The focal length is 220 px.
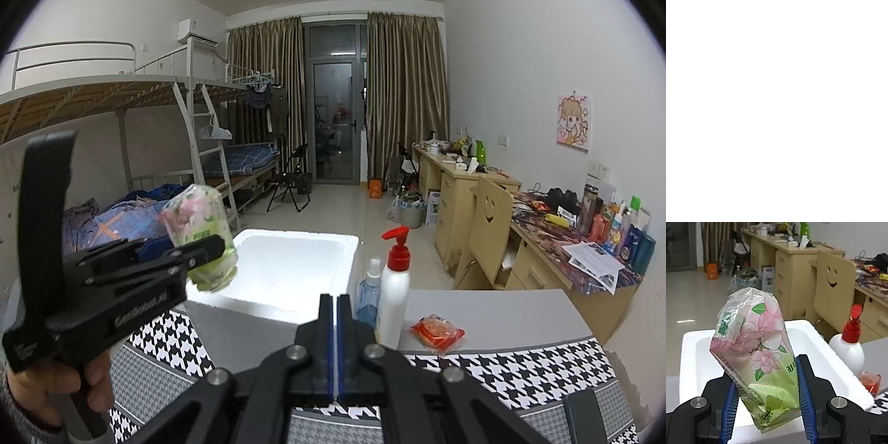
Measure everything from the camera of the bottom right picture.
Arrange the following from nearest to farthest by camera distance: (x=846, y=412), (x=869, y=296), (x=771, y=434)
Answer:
1. (x=846, y=412)
2. (x=771, y=434)
3. (x=869, y=296)

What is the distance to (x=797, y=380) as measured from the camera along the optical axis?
109mm

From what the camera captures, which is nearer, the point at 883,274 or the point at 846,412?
the point at 846,412

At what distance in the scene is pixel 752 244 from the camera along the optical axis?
2.795m

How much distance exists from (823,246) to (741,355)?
2211 mm

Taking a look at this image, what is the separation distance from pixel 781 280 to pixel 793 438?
1.958 metres

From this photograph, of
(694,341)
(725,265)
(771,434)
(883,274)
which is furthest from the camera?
(725,265)

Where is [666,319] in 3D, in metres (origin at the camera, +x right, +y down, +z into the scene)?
(-1.153, -0.113, 2.073)

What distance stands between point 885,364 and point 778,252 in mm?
1698

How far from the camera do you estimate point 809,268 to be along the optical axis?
70.78 inches

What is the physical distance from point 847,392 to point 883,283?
1060 millimetres

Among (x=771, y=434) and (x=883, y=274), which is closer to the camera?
(x=771, y=434)

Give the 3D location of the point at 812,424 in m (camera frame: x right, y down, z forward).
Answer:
(0.014, 0.035, 0.078)

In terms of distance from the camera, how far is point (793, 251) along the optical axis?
170.4 cm

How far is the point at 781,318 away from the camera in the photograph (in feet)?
0.350

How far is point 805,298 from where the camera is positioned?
6.387 feet

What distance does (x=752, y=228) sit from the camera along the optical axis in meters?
2.850

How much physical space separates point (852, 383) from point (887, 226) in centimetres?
160.3

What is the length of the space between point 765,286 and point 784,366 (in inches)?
100.63

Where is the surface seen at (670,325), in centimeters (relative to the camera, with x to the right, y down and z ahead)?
(-105.1, -4.9, 198.4)

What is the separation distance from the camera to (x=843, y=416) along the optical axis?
76 mm

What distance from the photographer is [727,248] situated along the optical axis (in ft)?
10.121

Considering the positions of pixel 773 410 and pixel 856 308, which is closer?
pixel 773 410
